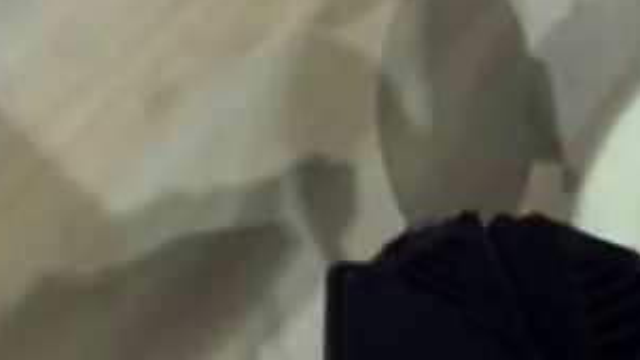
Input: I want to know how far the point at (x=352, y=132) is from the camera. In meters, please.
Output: around 0.238 m
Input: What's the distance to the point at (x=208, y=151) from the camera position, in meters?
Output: around 0.199 m
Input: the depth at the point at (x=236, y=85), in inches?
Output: around 7.9 in
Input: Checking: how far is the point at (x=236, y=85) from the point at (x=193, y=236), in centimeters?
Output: around 4.1 cm
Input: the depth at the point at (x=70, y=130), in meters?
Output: around 0.170 m
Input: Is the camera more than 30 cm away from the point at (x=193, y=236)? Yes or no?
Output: no
